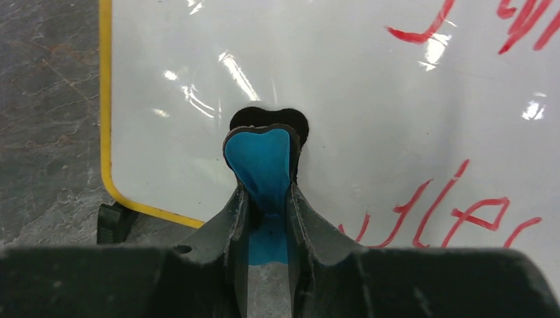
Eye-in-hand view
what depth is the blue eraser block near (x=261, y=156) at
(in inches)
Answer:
approximately 5.1 in
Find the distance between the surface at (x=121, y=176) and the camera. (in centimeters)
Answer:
approximately 17.4 cm
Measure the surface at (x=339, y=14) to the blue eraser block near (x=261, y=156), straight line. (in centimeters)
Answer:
approximately 7.2 cm
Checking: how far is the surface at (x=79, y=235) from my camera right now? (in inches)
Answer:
approximately 7.9 in
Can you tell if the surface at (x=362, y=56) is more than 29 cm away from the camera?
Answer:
no
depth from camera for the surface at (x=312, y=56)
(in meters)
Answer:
approximately 0.143 m
